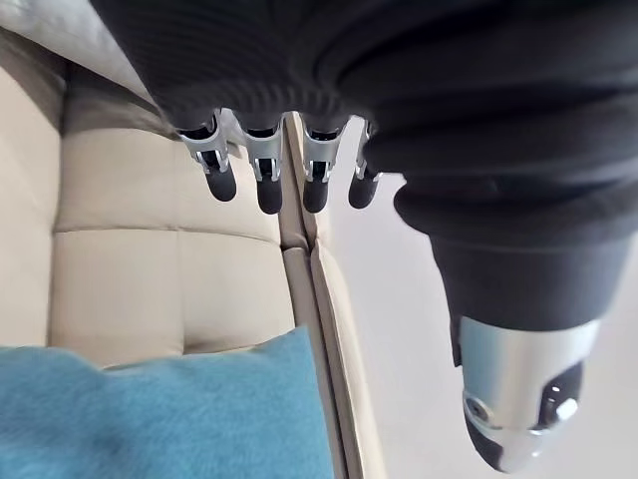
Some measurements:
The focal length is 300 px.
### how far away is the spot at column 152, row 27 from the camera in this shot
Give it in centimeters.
~6.5 cm

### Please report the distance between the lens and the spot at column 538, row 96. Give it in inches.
~2.1 in

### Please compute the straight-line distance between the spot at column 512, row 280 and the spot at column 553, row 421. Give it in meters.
~0.068 m

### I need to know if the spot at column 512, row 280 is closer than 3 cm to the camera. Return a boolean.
false

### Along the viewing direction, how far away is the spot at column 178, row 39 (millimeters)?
~68 mm

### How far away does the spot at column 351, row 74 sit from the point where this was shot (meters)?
~0.071 m

